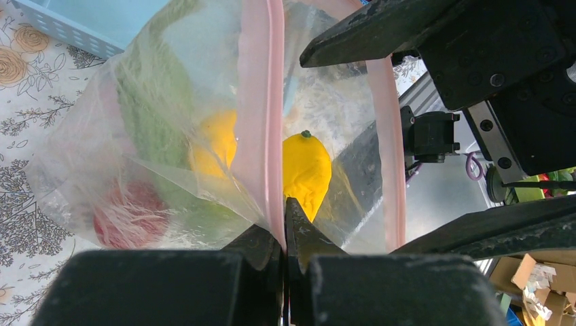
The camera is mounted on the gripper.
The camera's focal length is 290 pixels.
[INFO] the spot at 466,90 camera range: 14.1 cm
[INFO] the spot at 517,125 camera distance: 14.0 cm
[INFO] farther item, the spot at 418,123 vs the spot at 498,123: the spot at 418,123
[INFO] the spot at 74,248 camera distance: 32.4 cm
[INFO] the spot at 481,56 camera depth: 13.3 cm
